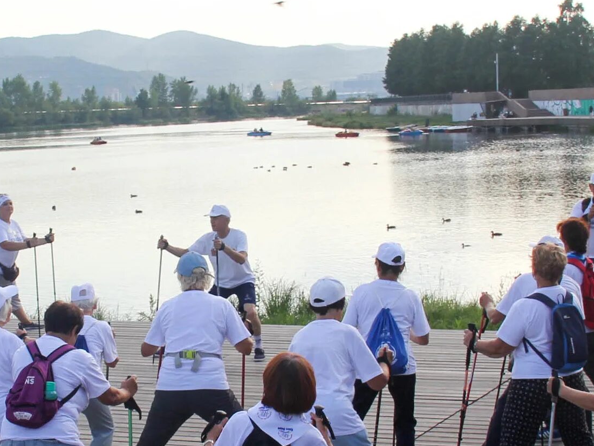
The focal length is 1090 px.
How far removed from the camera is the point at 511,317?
7358mm

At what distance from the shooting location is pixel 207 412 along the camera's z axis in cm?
724

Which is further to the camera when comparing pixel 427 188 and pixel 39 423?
pixel 427 188

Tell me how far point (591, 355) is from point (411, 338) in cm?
226

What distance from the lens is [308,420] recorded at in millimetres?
5086

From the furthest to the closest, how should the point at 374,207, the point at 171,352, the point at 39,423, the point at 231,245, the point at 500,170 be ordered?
the point at 500,170, the point at 374,207, the point at 231,245, the point at 171,352, the point at 39,423

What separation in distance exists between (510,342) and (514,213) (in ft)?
105

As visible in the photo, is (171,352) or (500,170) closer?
(171,352)

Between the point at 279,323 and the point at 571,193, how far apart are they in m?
30.3

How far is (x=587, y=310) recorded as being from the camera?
9.04 metres

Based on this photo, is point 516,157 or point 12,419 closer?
point 12,419

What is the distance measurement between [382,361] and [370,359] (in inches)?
43.2

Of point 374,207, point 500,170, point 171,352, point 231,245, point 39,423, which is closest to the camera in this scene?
point 39,423

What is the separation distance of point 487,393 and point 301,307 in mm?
8268

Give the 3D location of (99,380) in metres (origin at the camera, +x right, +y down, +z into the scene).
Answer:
(-1.14, 0.91, 6.18)

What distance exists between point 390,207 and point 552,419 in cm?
3554

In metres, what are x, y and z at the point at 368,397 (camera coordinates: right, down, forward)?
(0.50, 1.25, 7.86)

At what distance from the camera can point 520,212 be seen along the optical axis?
128 feet

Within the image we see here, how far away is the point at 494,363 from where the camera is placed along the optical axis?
1253 cm

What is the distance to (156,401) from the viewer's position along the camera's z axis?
730 cm

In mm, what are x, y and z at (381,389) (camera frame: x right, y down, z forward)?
(525, 1053, 6989)

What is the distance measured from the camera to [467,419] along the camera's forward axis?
10281 millimetres

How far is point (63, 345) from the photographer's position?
20.3ft
